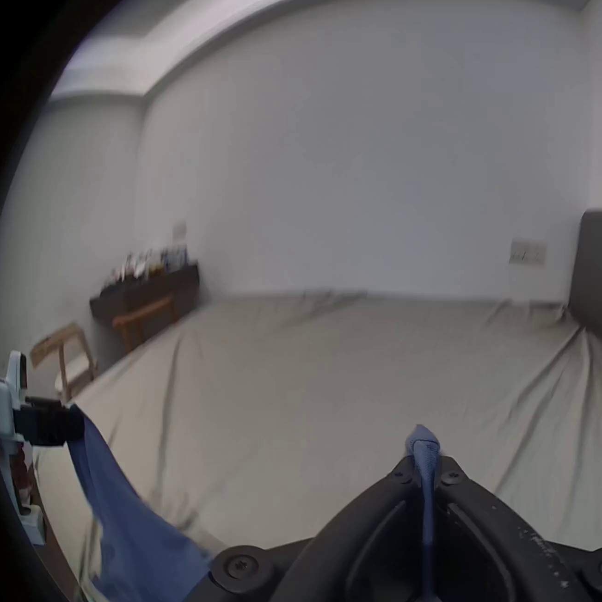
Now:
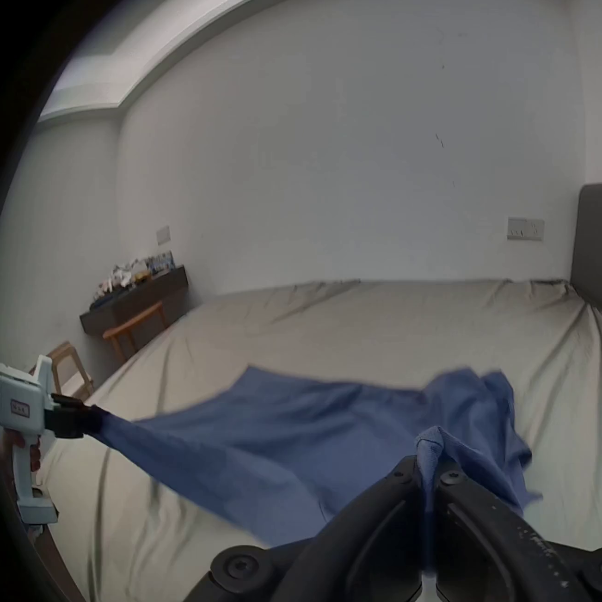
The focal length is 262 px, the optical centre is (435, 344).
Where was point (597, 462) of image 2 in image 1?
[574, 477]
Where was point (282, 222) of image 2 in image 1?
[295, 230]
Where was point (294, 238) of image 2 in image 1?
[305, 247]
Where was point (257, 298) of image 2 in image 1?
[266, 302]
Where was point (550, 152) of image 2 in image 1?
[556, 179]
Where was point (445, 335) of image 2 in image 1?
[443, 351]
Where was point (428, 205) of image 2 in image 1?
[435, 225]
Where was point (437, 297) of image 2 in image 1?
[438, 315]
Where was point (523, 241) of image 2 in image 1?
[525, 264]
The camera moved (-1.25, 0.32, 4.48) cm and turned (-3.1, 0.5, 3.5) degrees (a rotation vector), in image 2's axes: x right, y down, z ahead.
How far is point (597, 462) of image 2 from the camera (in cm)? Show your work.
In image 1: (574, 477)
Lens distortion: too large to triangulate
Estimated depth ~ 34.3 cm
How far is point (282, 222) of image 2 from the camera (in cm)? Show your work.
In image 1: (295, 230)
Lens distortion: too large to triangulate
Estimated depth ~ 106.1 cm
